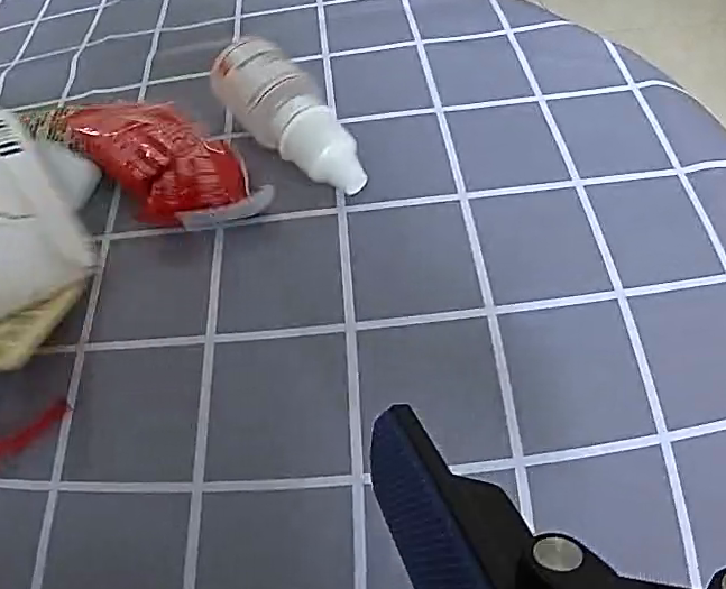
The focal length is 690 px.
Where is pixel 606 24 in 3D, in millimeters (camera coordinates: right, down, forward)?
(605, -605, 1474)

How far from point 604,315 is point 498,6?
130mm

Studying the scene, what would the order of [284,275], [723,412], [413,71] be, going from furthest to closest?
[413,71]
[284,275]
[723,412]

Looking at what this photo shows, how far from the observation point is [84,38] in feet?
0.835

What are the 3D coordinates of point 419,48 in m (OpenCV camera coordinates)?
(0.021, -0.080, 0.220)

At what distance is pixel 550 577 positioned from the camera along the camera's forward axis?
8.0 centimetres

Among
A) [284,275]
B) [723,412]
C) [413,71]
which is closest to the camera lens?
[723,412]

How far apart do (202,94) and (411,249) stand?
0.320ft

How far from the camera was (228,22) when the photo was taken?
245 mm

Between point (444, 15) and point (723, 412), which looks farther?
point (444, 15)

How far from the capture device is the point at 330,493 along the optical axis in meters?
0.133

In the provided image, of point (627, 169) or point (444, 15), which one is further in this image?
point (444, 15)

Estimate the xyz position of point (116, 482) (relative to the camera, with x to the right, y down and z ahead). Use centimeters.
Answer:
(-5.0, 4.0, 13.5)

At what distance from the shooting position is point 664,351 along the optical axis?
144mm

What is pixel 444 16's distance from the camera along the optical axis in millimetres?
229

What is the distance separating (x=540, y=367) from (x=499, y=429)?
17 mm

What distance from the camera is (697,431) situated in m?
0.132

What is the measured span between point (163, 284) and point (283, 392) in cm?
4.6

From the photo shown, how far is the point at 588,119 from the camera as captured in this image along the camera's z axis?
0.623ft

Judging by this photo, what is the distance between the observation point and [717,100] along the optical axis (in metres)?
1.282

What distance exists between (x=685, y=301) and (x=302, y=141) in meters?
0.107

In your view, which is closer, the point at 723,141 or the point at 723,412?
the point at 723,412
